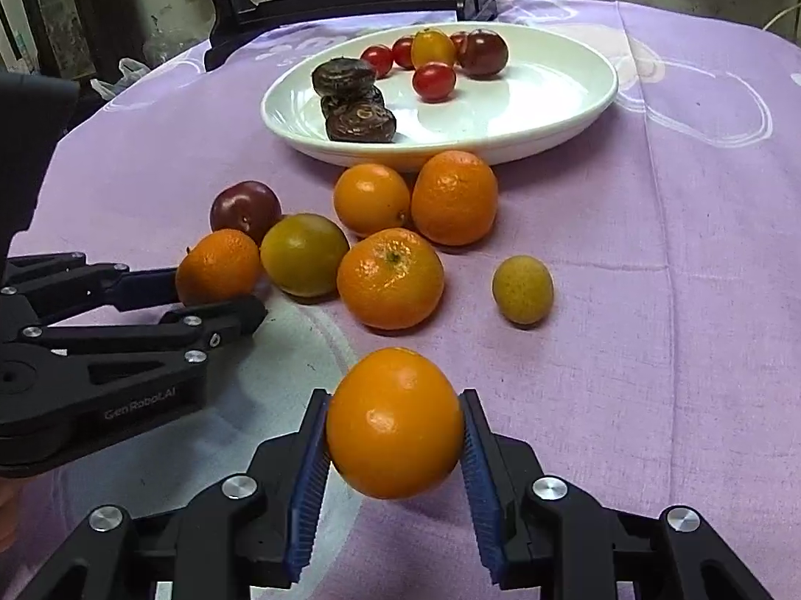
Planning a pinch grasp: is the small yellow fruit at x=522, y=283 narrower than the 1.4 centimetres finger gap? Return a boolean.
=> false
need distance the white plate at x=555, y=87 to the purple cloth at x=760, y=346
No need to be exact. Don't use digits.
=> twenty-four centimetres
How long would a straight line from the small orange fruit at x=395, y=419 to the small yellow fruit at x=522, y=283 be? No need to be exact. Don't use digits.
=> nine centimetres
